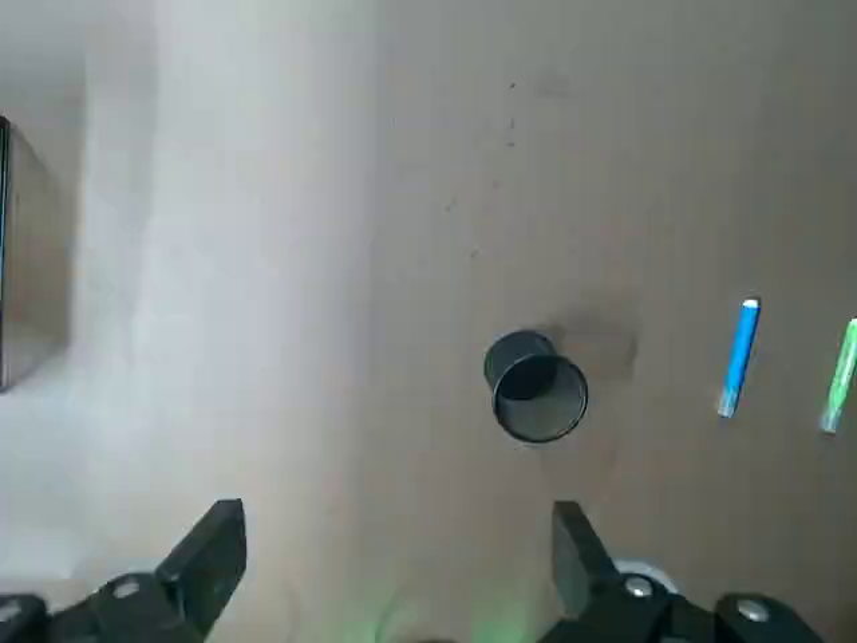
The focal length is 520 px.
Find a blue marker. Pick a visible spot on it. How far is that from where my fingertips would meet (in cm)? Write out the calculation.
Where the fingertips would meet: at (401, 505), depth ≈ 15.6 cm
Blue marker: at (742, 344), depth ≈ 57.5 cm
Forward = object depth − fingertip depth = 57.5 − 15.6 = 41.9 cm
Right of the fingertips ≈ 35.7 cm
Down from the fingertips ≈ -3.1 cm
Total distance = √(forward² + right² + down²) = √(41.9² + 35.7² + (-3.1)²) = 55.1 cm
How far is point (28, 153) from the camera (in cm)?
52.0
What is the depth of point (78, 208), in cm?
53.3
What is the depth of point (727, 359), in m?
0.579
